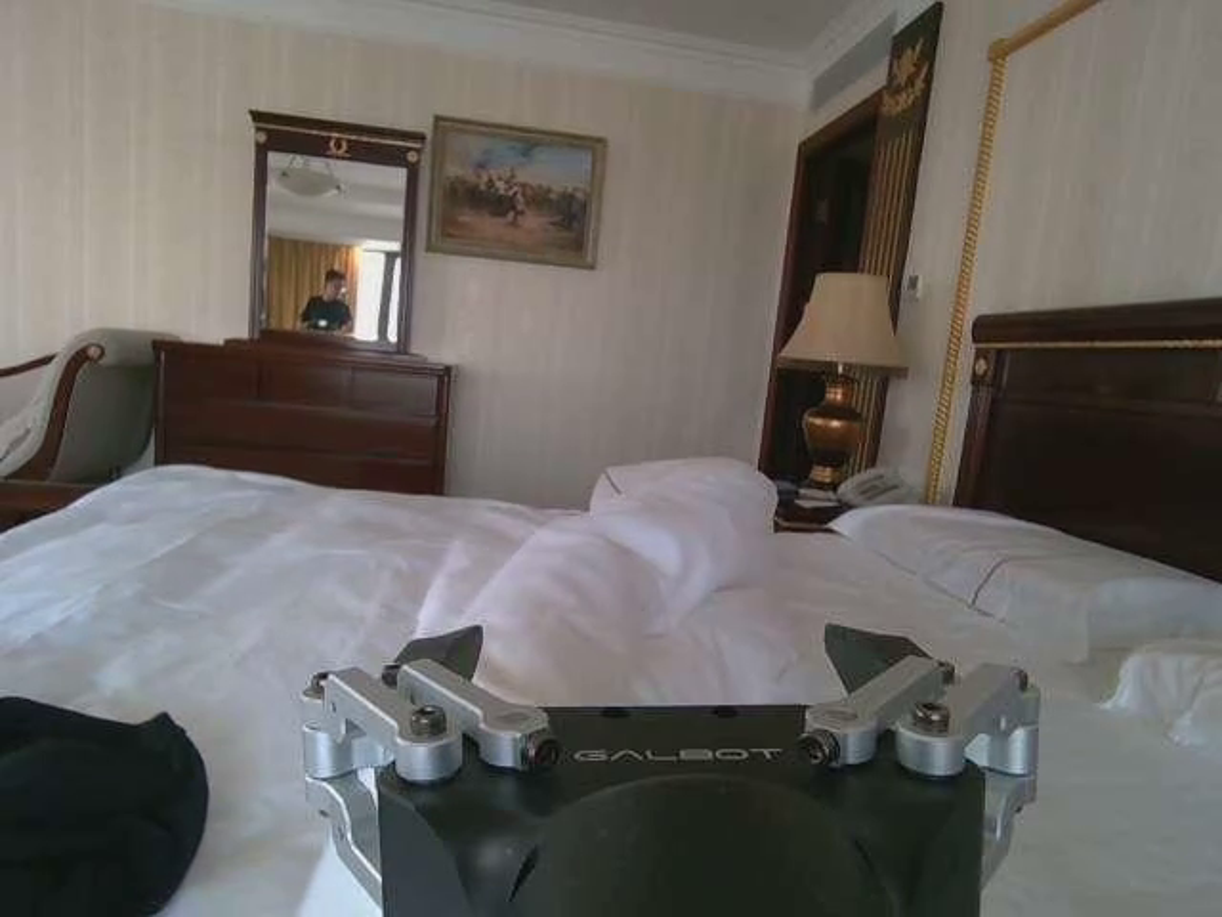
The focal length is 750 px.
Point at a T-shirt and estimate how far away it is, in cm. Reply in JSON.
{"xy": [325, 314], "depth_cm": 343.1}
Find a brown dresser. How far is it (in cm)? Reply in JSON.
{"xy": [319, 415], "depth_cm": 306.2}
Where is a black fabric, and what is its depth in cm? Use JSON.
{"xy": [104, 801], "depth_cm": 46.9}
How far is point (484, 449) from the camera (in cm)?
366.4
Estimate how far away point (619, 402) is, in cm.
373.2
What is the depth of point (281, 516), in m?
1.355
